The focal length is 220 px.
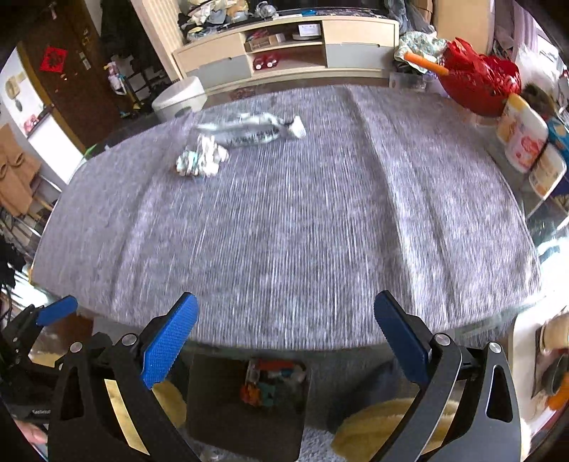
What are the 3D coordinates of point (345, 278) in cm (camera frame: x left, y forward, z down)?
(-4.9, 16.9, 3.6)

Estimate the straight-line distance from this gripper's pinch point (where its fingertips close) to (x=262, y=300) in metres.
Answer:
0.051

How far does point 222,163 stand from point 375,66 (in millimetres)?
1448

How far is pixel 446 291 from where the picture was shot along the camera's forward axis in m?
0.144

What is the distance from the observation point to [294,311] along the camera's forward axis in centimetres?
16.4

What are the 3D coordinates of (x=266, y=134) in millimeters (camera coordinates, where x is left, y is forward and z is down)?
(21, 248, -122)

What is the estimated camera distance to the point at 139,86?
1401 mm

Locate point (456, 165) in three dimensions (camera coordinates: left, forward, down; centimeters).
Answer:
(-21.8, 20.4, -8.6)

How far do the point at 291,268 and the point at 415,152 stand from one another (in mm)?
209

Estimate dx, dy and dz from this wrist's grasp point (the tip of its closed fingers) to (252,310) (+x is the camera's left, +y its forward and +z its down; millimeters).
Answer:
(27, 40, 26)

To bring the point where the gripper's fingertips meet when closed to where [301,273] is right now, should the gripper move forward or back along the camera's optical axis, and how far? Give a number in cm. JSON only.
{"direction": "forward", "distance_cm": 4.9}

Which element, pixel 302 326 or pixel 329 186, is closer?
pixel 302 326

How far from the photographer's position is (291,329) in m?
0.157

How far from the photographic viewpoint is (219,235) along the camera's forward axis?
21.2 centimetres

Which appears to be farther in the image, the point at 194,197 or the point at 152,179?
the point at 152,179

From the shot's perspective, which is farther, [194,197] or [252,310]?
[194,197]

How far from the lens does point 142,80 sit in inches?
53.53

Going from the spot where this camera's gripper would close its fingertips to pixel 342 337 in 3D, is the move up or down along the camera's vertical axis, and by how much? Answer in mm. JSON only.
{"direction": "down", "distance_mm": 41}

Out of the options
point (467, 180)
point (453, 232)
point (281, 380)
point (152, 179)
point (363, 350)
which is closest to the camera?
point (363, 350)

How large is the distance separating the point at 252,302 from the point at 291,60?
1.669 metres

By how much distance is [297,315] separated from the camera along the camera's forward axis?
0.162 meters

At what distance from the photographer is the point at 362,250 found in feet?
0.585

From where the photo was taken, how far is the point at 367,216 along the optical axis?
0.633 feet

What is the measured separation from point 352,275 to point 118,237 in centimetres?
29.9

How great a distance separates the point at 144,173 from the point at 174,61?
1.408 m

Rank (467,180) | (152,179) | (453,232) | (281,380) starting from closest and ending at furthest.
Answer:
(453,232)
(467,180)
(152,179)
(281,380)

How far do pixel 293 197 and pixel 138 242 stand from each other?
19.7 cm
